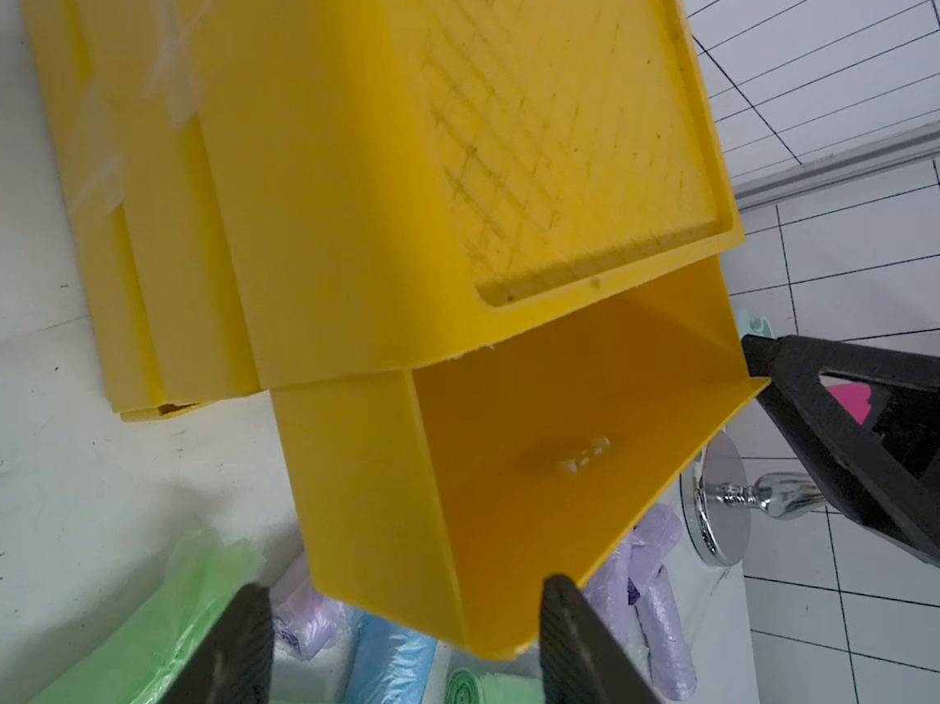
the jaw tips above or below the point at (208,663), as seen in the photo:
above
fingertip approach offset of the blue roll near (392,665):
11.9 cm
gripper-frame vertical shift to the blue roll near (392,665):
down: 22.0 cm
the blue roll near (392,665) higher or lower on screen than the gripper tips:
lower
